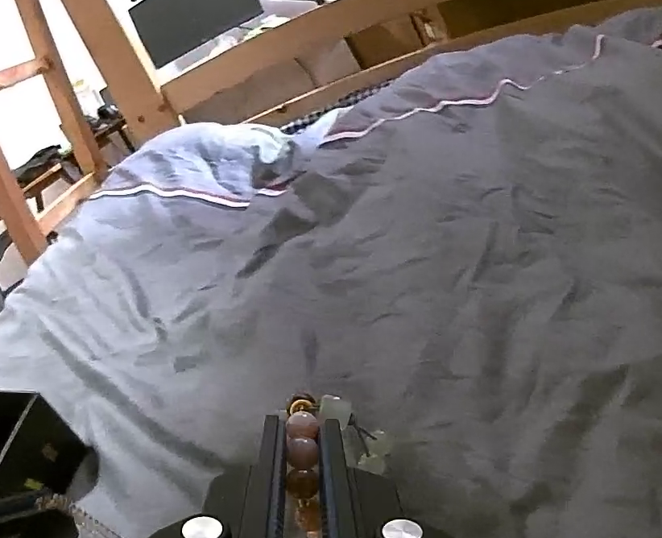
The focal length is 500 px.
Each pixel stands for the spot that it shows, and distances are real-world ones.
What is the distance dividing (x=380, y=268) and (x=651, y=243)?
17.8 cm

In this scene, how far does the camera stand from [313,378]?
0.261 m

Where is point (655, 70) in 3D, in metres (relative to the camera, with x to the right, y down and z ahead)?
(0.271, -0.172, 0.329)

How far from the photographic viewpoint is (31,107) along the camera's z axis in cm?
215.7

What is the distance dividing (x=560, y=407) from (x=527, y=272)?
99mm

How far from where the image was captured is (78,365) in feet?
1.243

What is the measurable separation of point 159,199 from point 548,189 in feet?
1.436

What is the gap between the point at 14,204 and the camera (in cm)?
68.6

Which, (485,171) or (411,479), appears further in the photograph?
(485,171)

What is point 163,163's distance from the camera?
0.633 m

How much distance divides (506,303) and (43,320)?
1.403 ft

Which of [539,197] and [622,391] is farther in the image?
[539,197]

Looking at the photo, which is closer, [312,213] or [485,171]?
[485,171]

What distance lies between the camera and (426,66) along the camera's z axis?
612 millimetres

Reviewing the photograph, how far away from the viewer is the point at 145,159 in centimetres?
64.7

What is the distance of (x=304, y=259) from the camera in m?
0.382

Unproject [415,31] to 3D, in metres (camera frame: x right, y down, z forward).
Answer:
(0.351, -0.973, 1.849)
